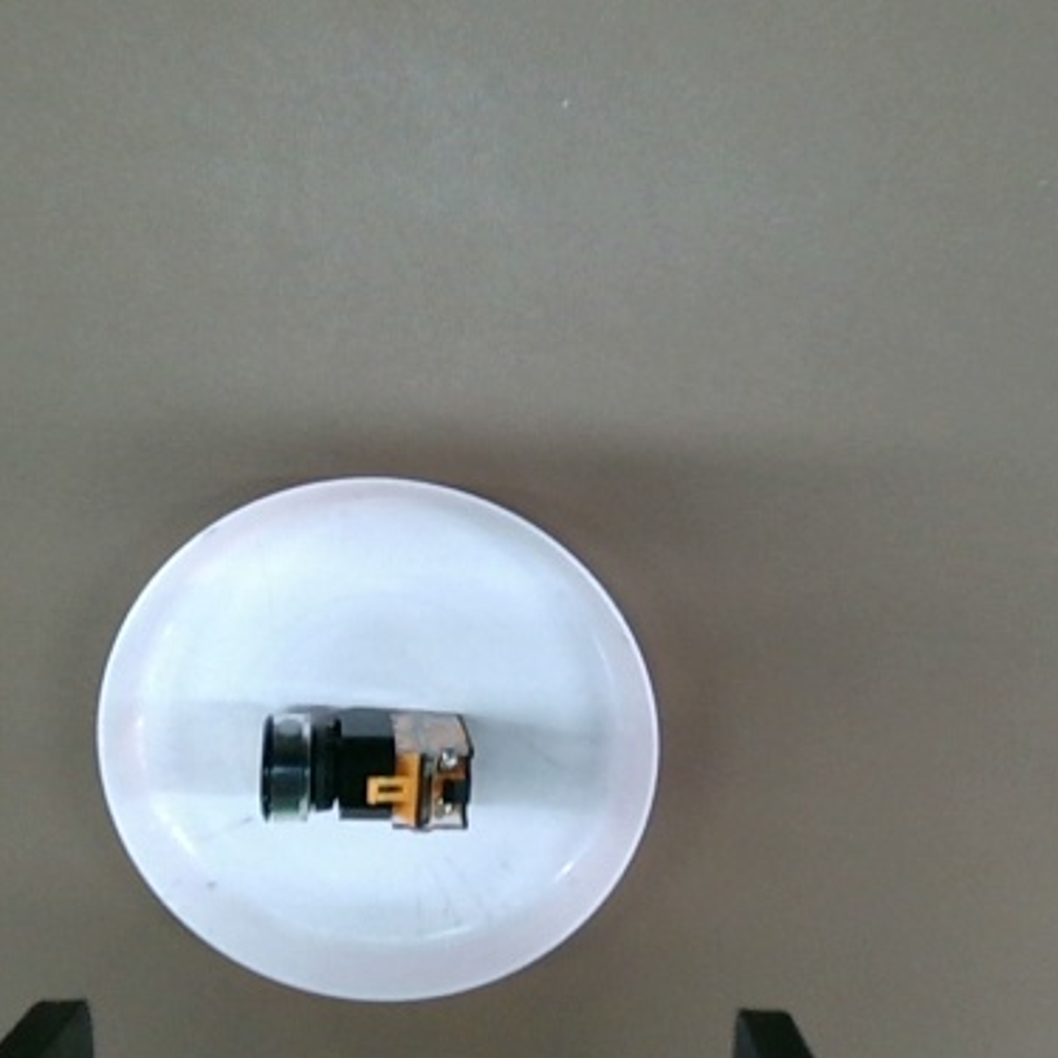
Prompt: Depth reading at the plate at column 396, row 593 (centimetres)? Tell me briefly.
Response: The camera is 36.4 cm from the plate at column 396, row 593.

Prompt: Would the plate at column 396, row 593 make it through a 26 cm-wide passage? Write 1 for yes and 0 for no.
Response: 1

